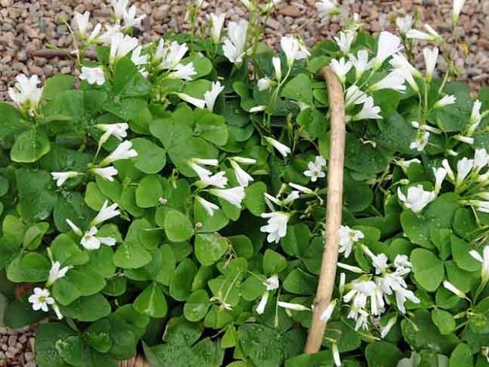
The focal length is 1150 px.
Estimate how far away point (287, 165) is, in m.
0.942
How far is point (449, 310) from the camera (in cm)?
92.5
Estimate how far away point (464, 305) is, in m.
0.926
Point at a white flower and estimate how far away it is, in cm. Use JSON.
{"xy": [487, 260], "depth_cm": 88.4}
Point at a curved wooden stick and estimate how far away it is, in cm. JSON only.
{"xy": [332, 210], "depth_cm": 84.6}
